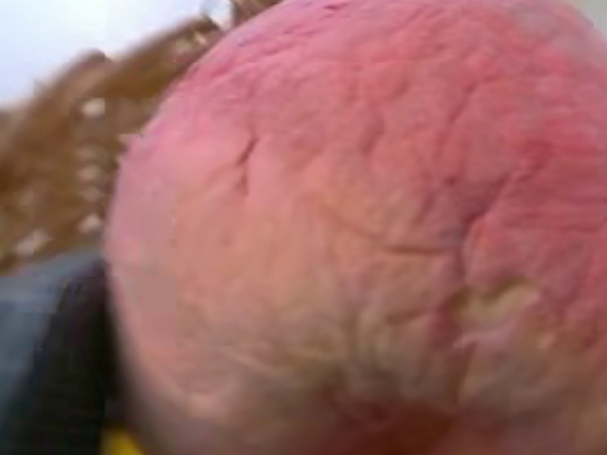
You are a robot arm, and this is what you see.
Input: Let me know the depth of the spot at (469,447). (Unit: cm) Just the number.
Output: 7.7
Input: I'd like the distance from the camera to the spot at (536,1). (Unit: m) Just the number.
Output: 0.088
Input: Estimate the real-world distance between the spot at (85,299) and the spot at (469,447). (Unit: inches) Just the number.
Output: 1.5
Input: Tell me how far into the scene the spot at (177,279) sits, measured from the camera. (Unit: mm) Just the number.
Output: 77
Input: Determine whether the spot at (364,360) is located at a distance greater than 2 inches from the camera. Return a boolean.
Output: True
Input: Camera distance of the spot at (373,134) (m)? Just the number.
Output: 0.074
